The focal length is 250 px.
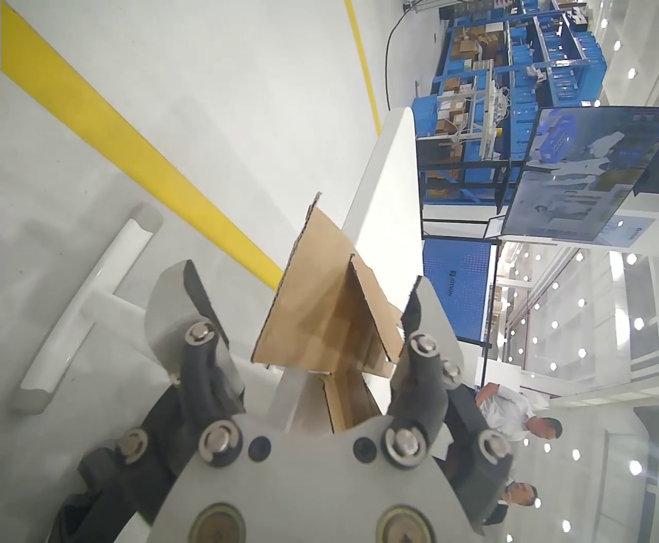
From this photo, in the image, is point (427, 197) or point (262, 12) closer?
point (262, 12)

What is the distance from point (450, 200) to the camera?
123.28 inches

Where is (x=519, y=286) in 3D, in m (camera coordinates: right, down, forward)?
(4.327, 0.223, 5.024)

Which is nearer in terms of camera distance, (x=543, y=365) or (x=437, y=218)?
(x=437, y=218)

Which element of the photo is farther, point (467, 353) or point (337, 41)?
point (467, 353)

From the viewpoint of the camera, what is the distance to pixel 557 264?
174.23 inches

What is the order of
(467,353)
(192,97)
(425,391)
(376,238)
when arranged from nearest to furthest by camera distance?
(425,391)
(376,238)
(192,97)
(467,353)

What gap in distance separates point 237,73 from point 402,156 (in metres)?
0.81

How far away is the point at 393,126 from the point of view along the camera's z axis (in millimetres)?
206

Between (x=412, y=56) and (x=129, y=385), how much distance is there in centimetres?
346.1

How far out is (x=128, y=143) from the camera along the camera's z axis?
53.3 centimetres

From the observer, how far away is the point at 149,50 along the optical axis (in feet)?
1.72

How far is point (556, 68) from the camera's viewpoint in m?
2.74

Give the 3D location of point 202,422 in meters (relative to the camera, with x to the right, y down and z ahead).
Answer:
(-0.031, 0.040, 0.066)

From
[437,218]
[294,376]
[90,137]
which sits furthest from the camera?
[437,218]

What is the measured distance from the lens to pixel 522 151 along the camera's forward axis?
239.5 cm

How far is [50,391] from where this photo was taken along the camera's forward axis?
44.8cm

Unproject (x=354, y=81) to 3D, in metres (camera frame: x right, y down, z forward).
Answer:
(0.233, -1.147, 1.405)

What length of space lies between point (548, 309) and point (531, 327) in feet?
1.65

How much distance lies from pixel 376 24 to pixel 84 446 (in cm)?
253.6

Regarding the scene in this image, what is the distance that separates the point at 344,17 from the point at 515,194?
1987 millimetres

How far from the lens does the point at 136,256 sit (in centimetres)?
56.8

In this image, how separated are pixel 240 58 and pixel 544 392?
648.5cm
